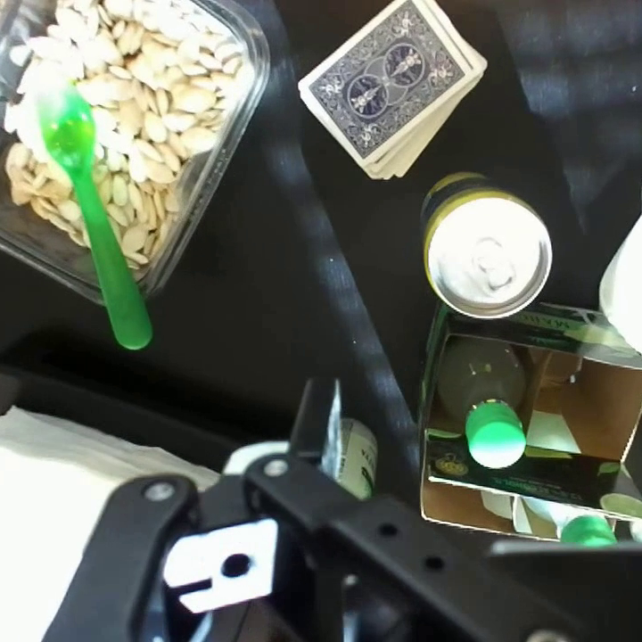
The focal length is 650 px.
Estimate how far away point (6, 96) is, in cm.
37.1
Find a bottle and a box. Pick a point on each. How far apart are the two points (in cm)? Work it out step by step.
Bottle: pixel (480, 368), depth ≈ 34.6 cm
Box: pixel (579, 344), depth ≈ 35.7 cm
Gap across the image ≈ 5.7 cm
Depth gap = 35.7 − 34.6 = 1.1 cm
Straight-line distance = √(gap across the image² + depth gap²) = √(5.7² + 1.1²) = 5.8 cm
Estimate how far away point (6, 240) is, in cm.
37.4
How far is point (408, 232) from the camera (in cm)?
43.4
